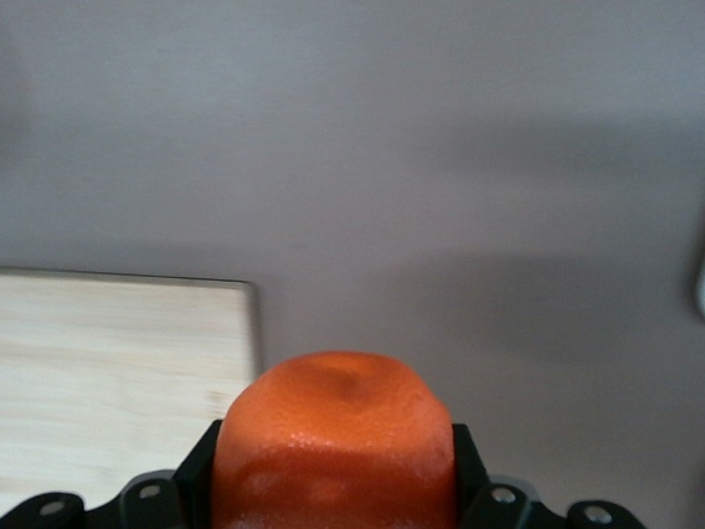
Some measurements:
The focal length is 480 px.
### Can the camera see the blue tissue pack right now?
No

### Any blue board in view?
No

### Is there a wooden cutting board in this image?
Yes

